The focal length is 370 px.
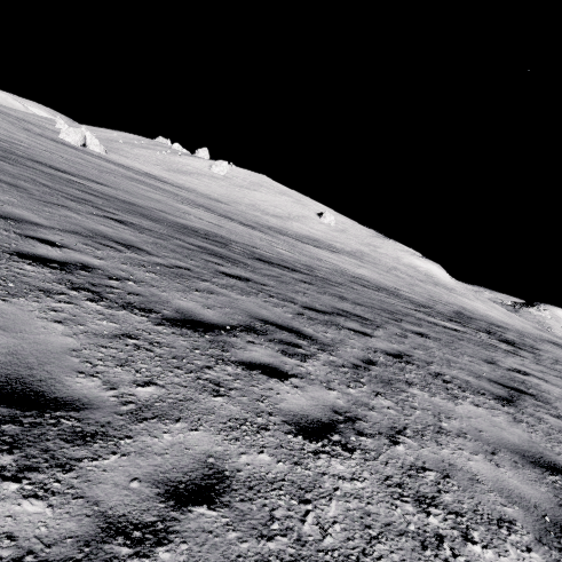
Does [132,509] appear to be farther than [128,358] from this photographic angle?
No

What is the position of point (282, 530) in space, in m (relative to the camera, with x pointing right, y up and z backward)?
(0.01, -1.36, -2.00)

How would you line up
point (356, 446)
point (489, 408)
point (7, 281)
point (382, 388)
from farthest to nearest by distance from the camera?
point (489, 408)
point (382, 388)
point (7, 281)
point (356, 446)

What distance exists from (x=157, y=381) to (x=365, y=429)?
6.46ft

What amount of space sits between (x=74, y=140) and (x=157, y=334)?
2202 inches

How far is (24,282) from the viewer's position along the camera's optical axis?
4.09m

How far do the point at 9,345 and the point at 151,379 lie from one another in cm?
101

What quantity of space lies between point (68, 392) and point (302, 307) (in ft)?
19.3

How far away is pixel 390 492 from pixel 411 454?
30.3 inches

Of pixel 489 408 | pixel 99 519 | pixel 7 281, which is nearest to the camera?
pixel 99 519

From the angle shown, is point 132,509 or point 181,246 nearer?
point 132,509

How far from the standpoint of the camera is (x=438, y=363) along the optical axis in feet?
24.9

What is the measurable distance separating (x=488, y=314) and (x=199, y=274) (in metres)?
50.7

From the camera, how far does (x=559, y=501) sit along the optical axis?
11.2 ft

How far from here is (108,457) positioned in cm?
211

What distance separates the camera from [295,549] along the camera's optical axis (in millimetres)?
1908

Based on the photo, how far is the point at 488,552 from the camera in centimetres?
237

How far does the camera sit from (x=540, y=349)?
2349 cm

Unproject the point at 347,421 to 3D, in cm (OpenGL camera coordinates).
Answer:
(66, -137, -352)

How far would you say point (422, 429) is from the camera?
13.0 feet

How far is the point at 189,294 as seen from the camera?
19.2 ft

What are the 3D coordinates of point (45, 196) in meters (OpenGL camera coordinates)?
(-5.92, 2.14, -9.84)

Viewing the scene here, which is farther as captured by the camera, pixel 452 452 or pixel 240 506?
pixel 452 452
